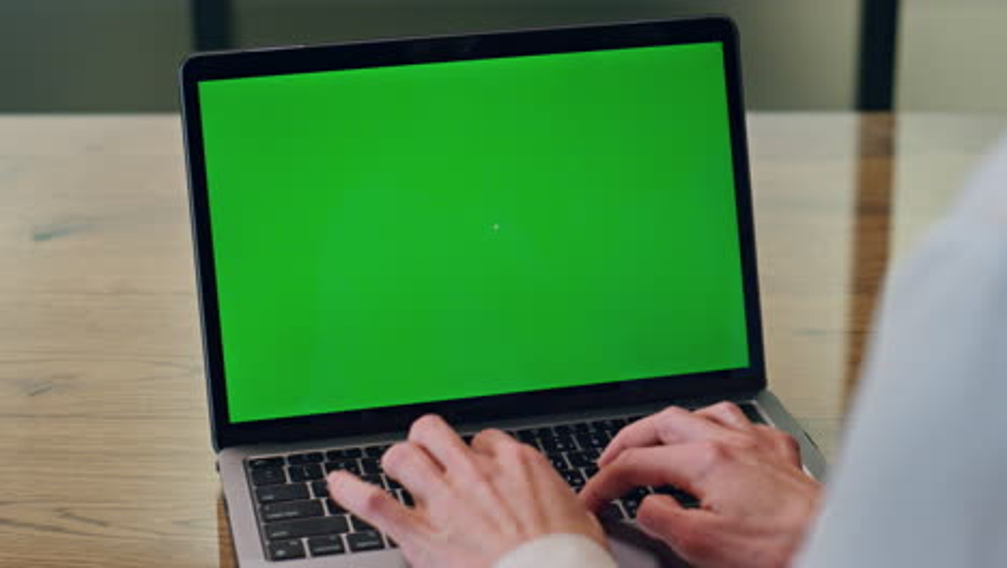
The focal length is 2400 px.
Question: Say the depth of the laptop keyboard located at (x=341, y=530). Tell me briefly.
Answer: I'd estimate 1.19 m.

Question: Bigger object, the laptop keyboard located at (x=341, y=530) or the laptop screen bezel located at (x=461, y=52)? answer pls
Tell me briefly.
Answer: Probably the laptop screen bezel.

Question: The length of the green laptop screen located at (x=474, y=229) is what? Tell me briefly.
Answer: It's 0.29 m long.

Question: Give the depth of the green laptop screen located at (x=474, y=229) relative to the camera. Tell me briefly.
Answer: Roughly 1.33 m from the viewpoint.

